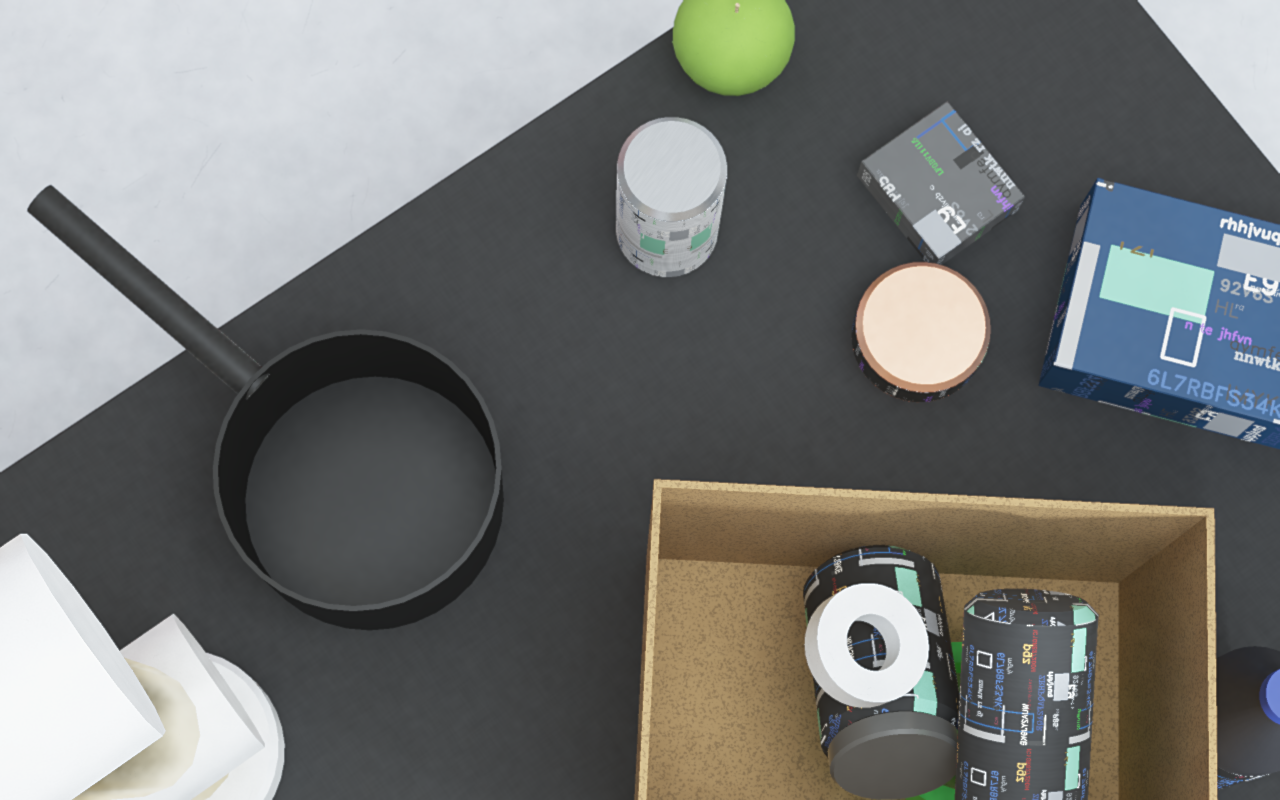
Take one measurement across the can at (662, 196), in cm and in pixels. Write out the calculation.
Physical span ≈ 6.3 cm
Edges: (617, 195), (722, 198)
Span in pixels = √((722 - 617)² + (198 - 195)²) = 105 px
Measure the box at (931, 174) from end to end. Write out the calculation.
Physical span ≈ 8.4 cm
Edges: (900, 135), (980, 236)
Span in pixels = √((980 - 900)² + (236 - 135)²) = 129 px
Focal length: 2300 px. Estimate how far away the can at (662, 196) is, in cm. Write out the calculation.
Distance = focal length · physical span / span in pixels = 2300 · 6.3 / 105 = 138.0 cm
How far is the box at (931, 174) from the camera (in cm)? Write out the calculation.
Distance = focal length · physical span / span in pixels = 2300 · 8.4 / 129 = 149.8 cm
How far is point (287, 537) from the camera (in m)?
1.438
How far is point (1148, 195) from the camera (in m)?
1.448
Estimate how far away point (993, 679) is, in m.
1.231
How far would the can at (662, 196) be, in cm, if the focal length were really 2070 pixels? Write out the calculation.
Distance = focal length · physical span / span in pixels = 2070 · 6.3 / 105 = 124.2 cm
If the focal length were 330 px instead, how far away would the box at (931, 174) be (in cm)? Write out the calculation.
Distance = focal length · physical span / span in pixels = 330 · 8.4 / 129 = 21.5 cm
